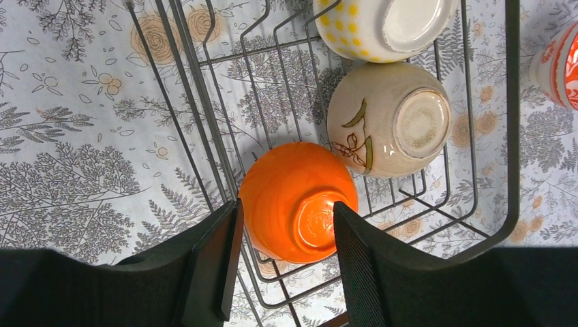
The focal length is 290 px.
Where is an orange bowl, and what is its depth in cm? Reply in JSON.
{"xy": [296, 201], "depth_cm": 22.7}
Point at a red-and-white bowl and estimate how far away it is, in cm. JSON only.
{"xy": [562, 65], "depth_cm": 33.6}
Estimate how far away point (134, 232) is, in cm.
26.6
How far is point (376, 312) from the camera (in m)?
0.072
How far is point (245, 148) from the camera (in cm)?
28.4
